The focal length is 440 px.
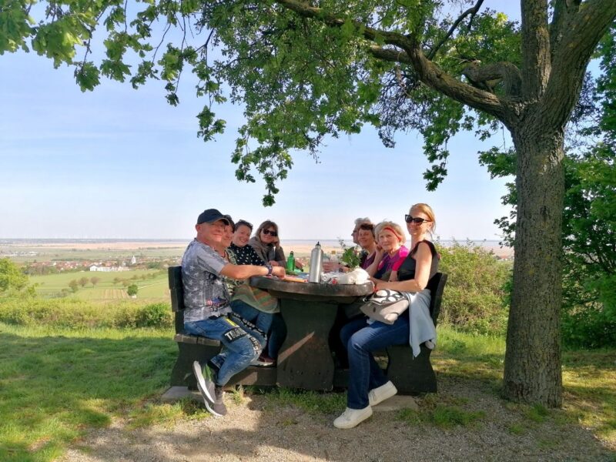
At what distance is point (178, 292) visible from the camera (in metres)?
3.55

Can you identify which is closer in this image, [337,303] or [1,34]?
[1,34]

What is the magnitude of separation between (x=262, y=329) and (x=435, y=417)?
61.6 inches

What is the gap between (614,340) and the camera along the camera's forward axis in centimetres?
604

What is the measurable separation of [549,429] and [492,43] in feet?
19.0

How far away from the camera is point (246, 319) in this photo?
3.94 m

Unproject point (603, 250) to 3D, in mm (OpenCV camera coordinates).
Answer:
(3814, 254, 5695)

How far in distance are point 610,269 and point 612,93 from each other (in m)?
2.28

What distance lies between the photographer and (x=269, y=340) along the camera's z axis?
388 centimetres

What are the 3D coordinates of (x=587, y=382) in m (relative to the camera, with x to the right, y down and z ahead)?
(2.78, 1.51, 4.39)

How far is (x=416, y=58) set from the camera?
400 centimetres

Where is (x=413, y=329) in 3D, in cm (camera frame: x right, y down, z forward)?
(82, 76, 340)

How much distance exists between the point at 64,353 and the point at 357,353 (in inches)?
159

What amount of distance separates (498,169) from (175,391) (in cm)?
535

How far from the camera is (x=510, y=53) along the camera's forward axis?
21.0 ft

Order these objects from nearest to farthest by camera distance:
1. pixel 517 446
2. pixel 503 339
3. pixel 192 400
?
pixel 517 446
pixel 192 400
pixel 503 339

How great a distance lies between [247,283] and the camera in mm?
3777

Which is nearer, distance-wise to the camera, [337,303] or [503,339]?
[337,303]

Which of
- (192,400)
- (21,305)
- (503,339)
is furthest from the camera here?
(21,305)

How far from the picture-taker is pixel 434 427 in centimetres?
321

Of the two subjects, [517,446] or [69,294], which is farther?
[69,294]

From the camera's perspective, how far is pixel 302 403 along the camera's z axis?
3539mm

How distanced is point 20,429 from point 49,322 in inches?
452
